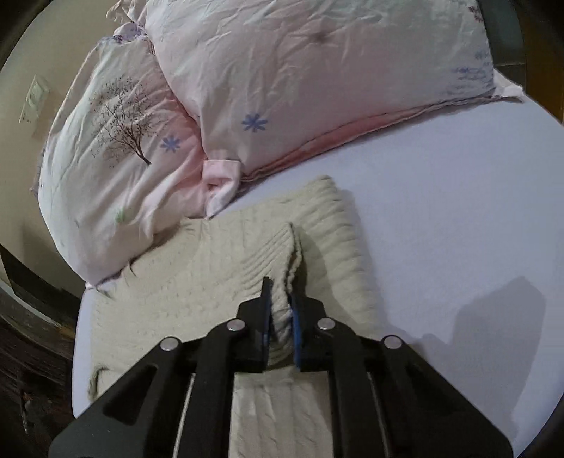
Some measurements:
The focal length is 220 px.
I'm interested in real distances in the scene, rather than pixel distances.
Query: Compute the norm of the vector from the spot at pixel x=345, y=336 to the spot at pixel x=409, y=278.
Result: 8.6 cm
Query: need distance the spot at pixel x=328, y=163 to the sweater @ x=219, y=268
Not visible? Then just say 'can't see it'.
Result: 16.3 cm
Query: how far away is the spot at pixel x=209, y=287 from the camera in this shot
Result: 20.5 cm
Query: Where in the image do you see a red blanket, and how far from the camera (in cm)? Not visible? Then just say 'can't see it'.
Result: can't see it
